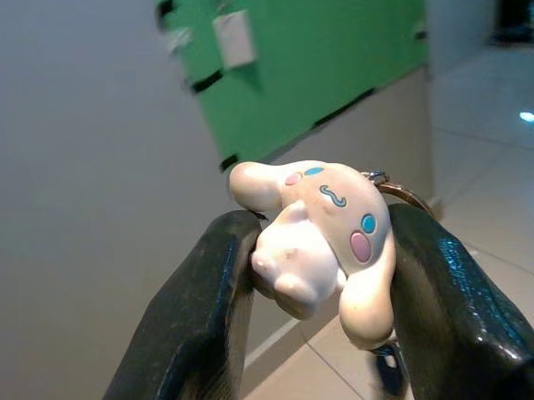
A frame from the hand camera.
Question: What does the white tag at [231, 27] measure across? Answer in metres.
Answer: 0.054m

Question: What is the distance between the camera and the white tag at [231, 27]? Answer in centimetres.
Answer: 59.1cm

